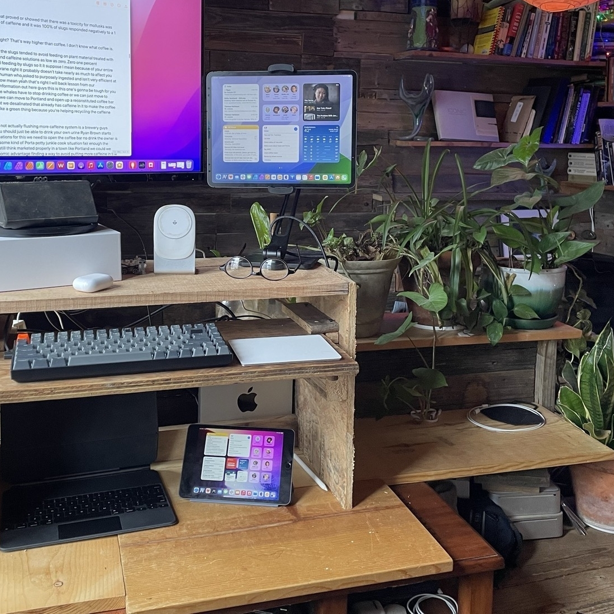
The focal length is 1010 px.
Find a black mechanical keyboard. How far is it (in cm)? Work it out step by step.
Pixel: (118, 352)
Edge pixels: (12, 360), (227, 343)
Size in the image = √((227 - 12)² + (360 - 343)²) = 216 px
Physical size ≈ 32.0 cm
Depth = focal length × physical size / size in the image = 1010 × 32.0 / 216 = 149.6 cm
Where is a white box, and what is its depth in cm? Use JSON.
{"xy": [41, 259], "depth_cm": 148.6}
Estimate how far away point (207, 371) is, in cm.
149.5
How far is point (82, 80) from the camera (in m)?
1.629
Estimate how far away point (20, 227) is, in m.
1.503
